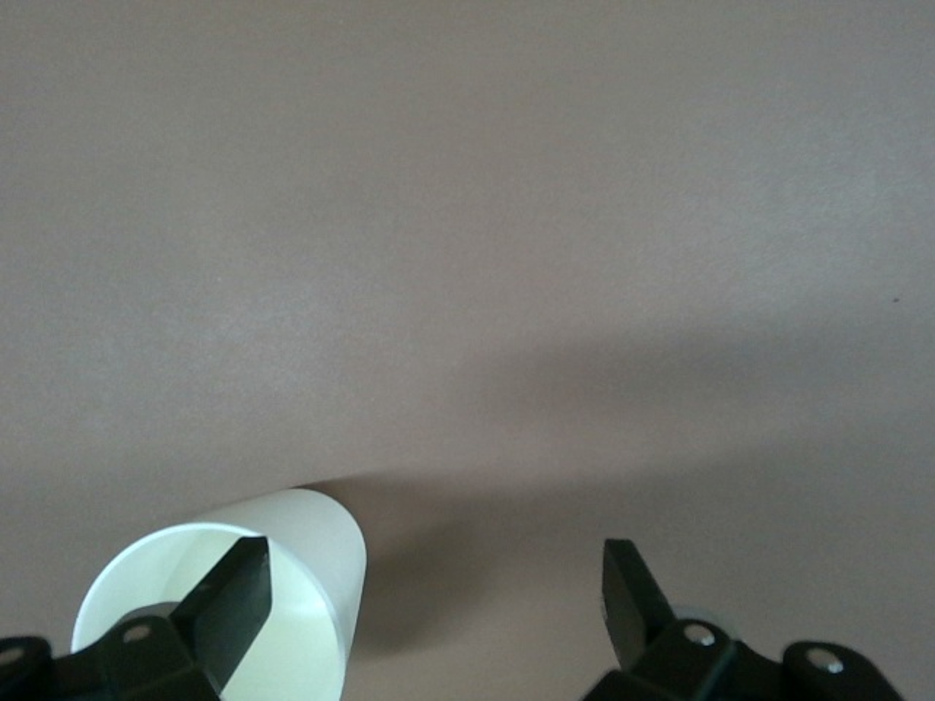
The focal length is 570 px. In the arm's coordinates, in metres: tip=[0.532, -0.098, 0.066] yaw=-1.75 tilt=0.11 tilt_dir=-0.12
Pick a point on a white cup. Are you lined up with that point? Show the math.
White cup: at (297, 657)
Going straight down, the gripper lands at: (449, 509)
Gap right in the picture ≈ -0.058 m
Gap up in the picture ≈ -0.050 m
Picture right, in the arm's axes = (cos(yaw), sin(yaw)) = (cos(-1.75), sin(-1.75)) = (-0.178, -0.984)
Picture up, in the arm's axes = (-sin(yaw), cos(yaw)) = (0.984, -0.178)
Move = gap right × picture right + gap up × picture up = -0.058 × (-0.178, -0.984) + (-0.050) × (0.984, -0.178) = (-0.039, 0.066) m
Target = tip + move = (0.532, -0.098) + (-0.039, 0.066) = (0.493, -0.032) m
Length of the move = √((-0.039)² + 0.066²) = 0.077 m
Lined up (within 0.02 m)? 0.077 ≥ 0.02, so no
